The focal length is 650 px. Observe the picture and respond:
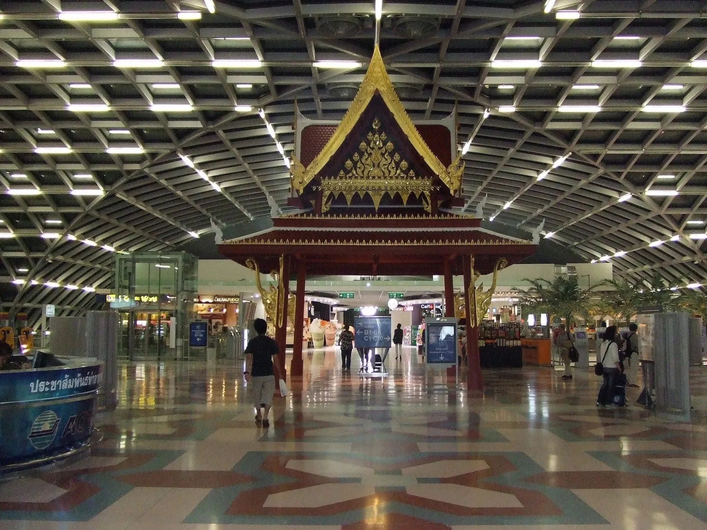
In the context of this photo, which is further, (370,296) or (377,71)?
(370,296)

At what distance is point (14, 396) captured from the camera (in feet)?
24.4

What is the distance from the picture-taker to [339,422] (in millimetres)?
11117

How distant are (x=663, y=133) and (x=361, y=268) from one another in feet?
76.9

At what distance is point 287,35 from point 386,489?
22.3 meters

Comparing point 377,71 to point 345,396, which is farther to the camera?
point 377,71

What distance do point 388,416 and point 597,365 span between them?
15.4 feet

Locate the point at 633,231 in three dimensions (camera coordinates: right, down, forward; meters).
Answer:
(24.26, -2.92, 56.16)

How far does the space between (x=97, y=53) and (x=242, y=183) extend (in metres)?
22.4

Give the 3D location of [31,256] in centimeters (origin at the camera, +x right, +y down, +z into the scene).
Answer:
(-2596, -67, 5225)

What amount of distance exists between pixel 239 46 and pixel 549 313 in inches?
944

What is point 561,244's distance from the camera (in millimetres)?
68812

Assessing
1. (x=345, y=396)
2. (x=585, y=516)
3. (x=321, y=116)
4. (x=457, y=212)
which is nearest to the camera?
(x=585, y=516)

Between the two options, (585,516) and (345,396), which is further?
(345,396)

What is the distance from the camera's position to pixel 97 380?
927 cm

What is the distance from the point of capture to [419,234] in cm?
1800

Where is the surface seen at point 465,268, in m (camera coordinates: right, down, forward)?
(3.18, 0.09, 18.38)

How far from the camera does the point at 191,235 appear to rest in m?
66.2

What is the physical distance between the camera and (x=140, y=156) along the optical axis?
4112cm

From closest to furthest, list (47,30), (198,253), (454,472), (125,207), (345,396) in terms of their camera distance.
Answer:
(454,472) → (345,396) → (47,30) → (125,207) → (198,253)

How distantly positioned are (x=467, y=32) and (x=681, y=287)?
46813mm

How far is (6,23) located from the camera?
79.3ft

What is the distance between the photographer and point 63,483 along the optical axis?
7.02 metres
